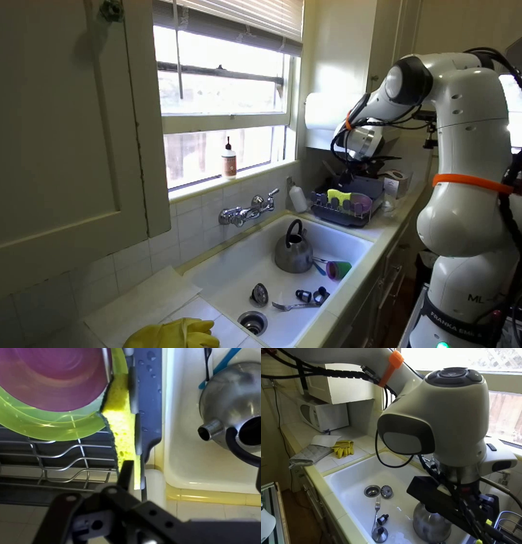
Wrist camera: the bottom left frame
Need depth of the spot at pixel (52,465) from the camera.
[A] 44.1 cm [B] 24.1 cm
A
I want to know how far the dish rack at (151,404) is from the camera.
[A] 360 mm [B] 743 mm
A
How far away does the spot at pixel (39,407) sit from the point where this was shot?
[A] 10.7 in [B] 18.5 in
A
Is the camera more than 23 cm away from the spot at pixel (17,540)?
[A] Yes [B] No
A
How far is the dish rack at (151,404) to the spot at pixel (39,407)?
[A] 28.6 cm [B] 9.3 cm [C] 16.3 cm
C
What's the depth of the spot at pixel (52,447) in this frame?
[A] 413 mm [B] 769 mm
A
